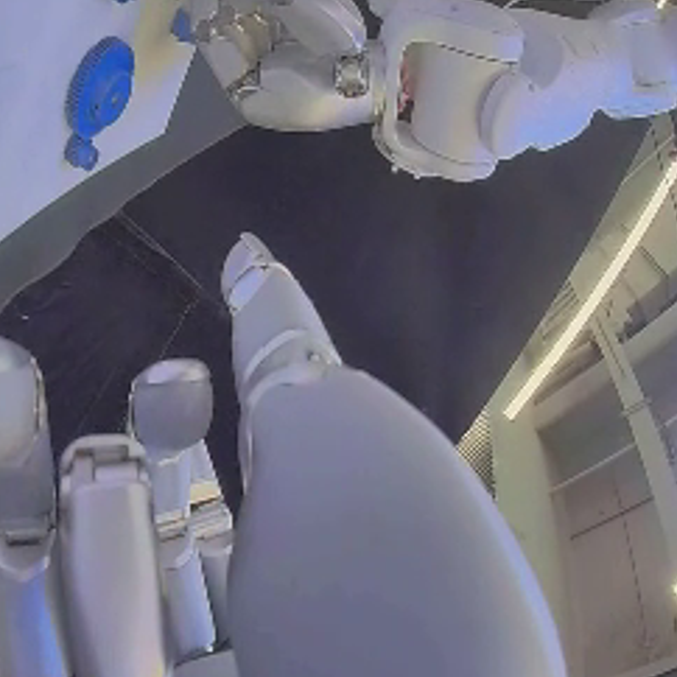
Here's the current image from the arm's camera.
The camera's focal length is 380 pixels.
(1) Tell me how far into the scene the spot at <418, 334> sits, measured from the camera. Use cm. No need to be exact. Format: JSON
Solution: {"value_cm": 125}
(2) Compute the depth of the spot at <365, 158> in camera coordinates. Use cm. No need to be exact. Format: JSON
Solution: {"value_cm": 105}
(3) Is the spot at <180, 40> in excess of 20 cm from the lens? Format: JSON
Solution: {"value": true}
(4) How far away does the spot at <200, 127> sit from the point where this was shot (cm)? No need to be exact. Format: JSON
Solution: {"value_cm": 49}
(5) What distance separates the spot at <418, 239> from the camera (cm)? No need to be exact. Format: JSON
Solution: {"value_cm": 115}
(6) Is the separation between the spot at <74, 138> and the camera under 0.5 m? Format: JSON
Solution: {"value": true}
